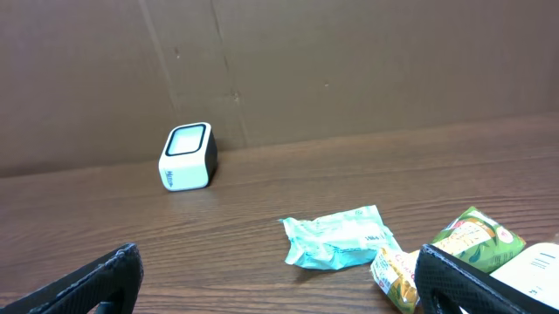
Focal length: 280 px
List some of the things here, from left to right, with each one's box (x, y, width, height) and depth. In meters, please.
1. white cube device: [159, 122, 58, 69]; 0.513 m
2. light teal plastic packet: [282, 206, 119, 64]; 0.315 m
3. green snack packet: [431, 207, 95, 66]; 0.252 m

